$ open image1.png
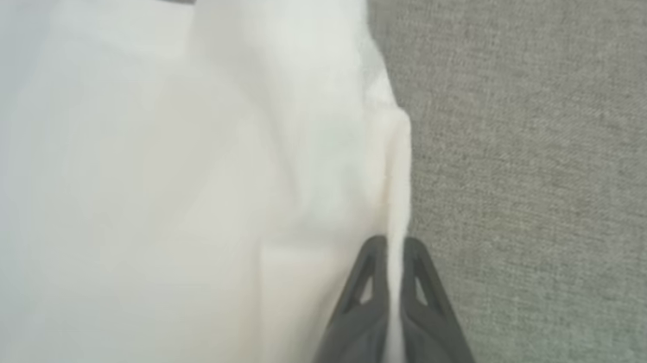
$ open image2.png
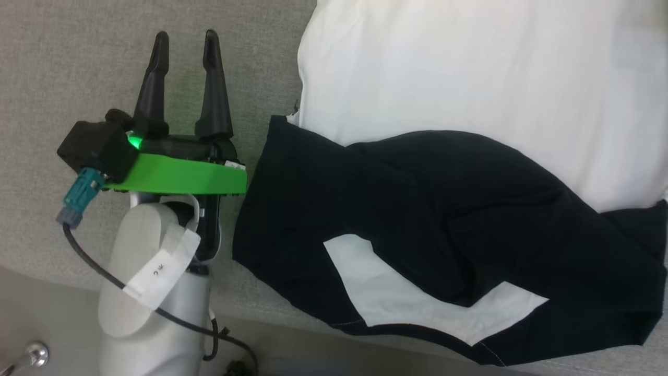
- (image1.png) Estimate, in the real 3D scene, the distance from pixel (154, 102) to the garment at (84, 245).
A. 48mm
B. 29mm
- A
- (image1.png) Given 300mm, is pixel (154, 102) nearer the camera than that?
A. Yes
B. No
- A
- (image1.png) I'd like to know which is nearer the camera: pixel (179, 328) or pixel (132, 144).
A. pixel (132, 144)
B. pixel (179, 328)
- B
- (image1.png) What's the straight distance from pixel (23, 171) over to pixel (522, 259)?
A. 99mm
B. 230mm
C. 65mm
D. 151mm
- D
